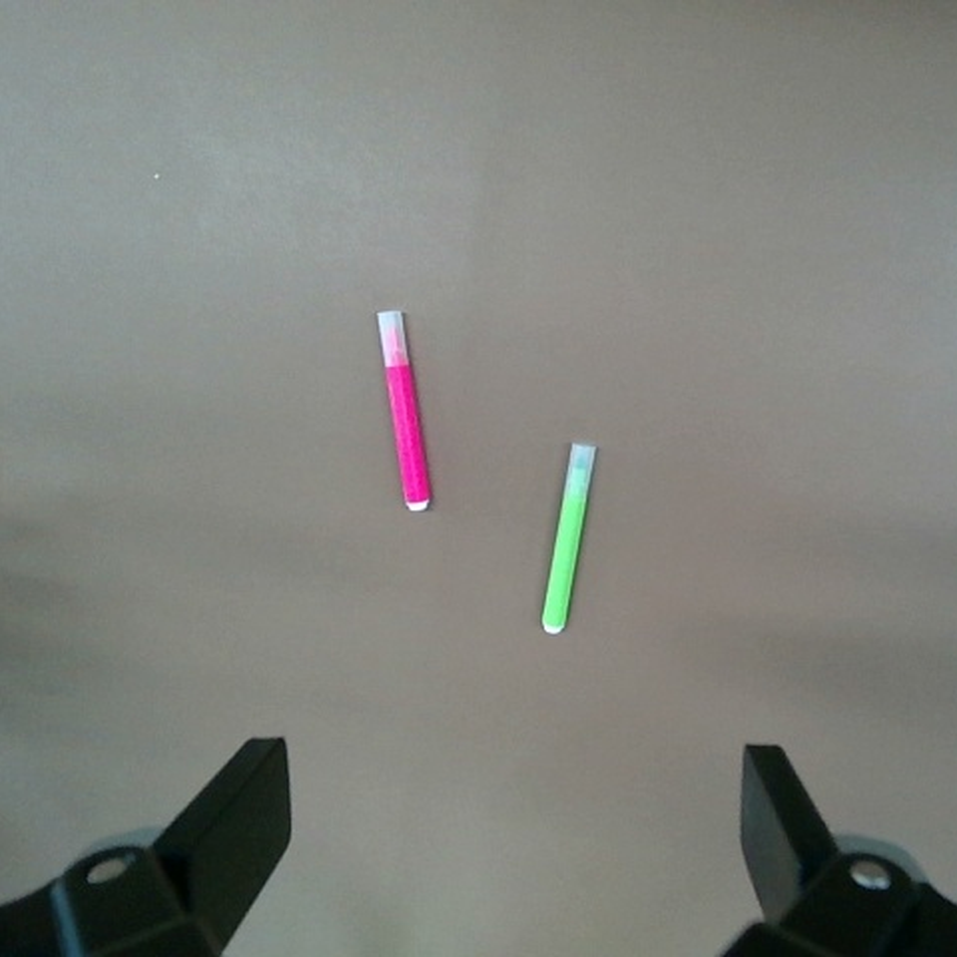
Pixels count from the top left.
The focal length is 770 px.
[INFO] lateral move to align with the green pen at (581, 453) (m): right: 0.018
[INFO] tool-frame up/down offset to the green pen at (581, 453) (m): up: 0.038
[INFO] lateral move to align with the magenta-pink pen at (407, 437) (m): left: 0.097
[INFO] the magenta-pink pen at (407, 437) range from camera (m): 0.511
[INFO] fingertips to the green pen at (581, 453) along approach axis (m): 0.353
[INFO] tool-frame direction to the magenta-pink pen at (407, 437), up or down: up
